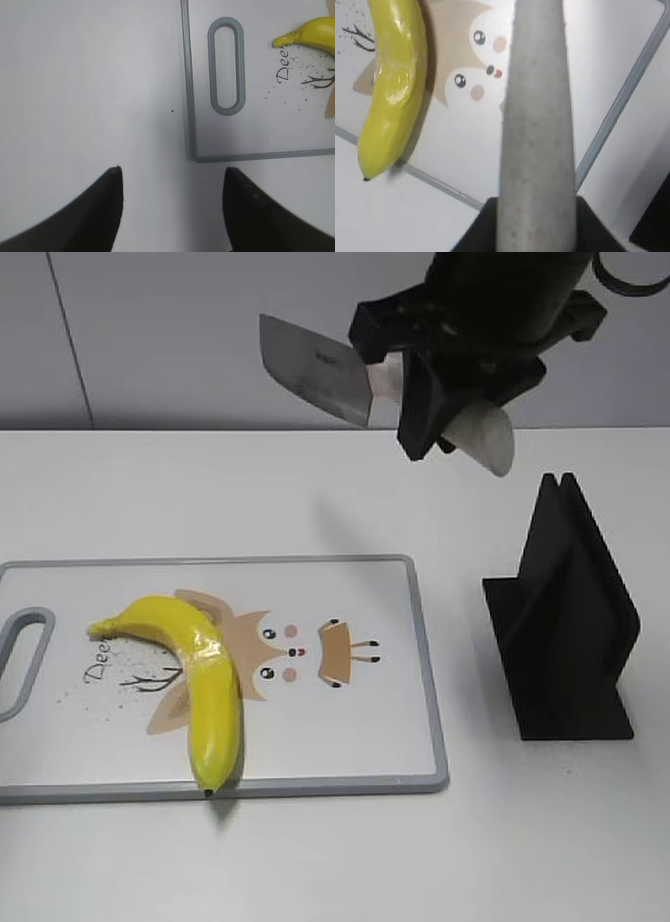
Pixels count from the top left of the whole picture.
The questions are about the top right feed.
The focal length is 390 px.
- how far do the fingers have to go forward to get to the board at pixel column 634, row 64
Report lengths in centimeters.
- 19.4 centimeters more.
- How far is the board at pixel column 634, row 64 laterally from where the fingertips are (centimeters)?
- Approximately 7.8 centimeters to the right.
